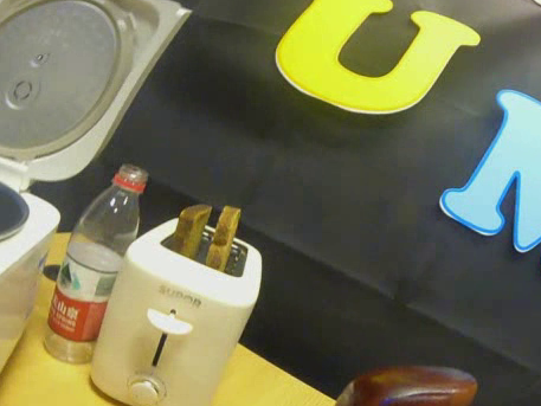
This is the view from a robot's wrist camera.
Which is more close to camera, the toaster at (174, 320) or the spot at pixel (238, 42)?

toaster at (174, 320)

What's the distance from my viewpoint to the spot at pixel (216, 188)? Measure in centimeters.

65.5

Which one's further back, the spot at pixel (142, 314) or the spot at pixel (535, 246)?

spot at pixel (535, 246)

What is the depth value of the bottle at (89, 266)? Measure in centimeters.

31.5

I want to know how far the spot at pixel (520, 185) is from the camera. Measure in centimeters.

53.5

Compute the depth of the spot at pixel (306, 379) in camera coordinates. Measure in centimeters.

56.5

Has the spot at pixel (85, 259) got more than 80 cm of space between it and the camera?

No.

